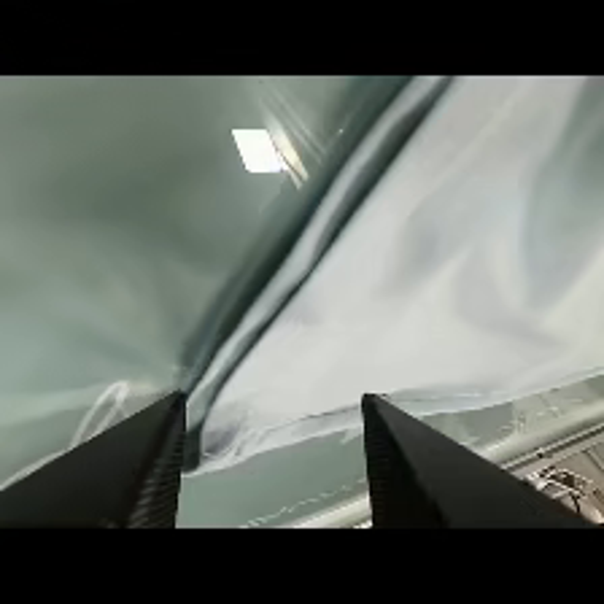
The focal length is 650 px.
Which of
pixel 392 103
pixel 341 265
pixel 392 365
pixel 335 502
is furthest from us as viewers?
pixel 335 502

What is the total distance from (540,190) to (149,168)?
121mm

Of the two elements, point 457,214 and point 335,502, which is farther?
point 335,502

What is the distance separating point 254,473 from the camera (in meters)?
0.264

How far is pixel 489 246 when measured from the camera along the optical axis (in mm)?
202

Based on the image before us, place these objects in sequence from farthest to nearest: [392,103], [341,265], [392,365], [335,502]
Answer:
[335,502] > [392,365] > [341,265] > [392,103]

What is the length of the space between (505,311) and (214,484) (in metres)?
0.131

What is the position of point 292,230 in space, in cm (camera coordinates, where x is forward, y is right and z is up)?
(15.4, 0.3, 1.9)

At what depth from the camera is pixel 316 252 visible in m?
0.165

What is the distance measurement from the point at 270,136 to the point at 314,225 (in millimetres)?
32

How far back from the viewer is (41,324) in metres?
0.142

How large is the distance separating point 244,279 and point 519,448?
350 millimetres

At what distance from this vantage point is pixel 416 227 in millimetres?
176

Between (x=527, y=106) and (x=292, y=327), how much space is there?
0.277 feet

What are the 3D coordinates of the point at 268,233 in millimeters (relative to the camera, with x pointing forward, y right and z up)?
(151, -3, 18)

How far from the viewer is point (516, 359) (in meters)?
0.299

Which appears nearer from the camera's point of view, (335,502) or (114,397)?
(114,397)

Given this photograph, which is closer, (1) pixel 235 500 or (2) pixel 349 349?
(2) pixel 349 349

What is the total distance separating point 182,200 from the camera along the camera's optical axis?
132 mm

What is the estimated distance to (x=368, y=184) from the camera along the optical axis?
153 millimetres

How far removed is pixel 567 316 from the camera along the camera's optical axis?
0.283 meters

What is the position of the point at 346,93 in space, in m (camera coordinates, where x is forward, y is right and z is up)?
(0.128, 0.013, 0.044)

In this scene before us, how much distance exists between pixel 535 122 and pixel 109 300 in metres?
0.113
